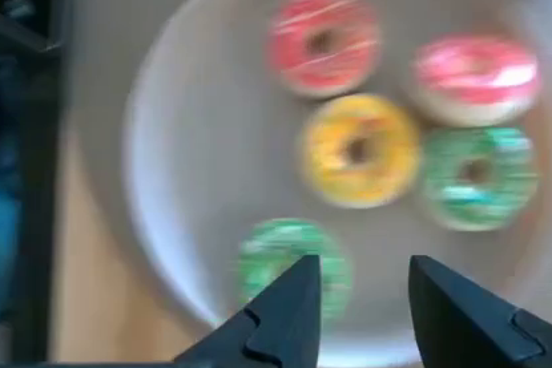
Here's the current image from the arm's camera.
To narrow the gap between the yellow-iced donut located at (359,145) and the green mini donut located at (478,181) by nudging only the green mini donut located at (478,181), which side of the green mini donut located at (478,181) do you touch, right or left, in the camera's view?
right

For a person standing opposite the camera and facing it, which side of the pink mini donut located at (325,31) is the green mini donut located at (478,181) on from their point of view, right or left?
left

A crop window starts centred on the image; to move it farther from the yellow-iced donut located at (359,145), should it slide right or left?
left

